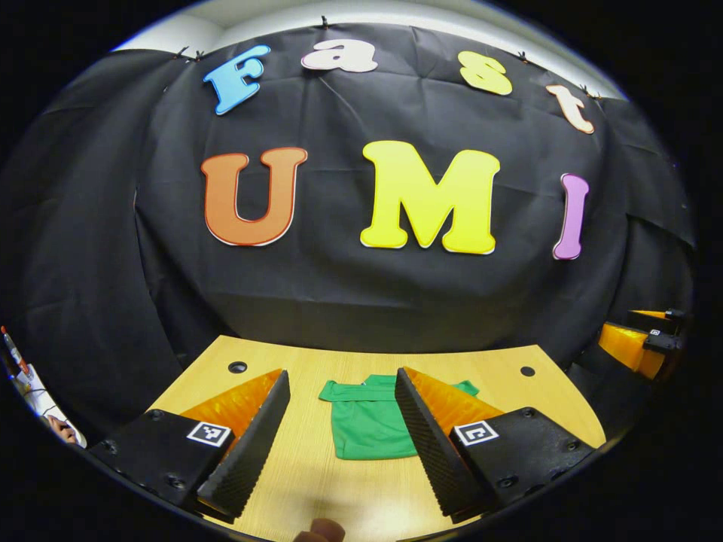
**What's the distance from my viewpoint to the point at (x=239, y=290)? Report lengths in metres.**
0.539m.

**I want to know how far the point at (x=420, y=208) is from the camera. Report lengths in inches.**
18.6in.

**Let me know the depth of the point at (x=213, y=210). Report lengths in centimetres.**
48.1cm.

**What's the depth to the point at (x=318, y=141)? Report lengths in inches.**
17.4in.

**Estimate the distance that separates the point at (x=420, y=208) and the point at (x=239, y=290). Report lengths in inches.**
18.8in.

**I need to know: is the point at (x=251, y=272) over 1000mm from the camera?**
No.

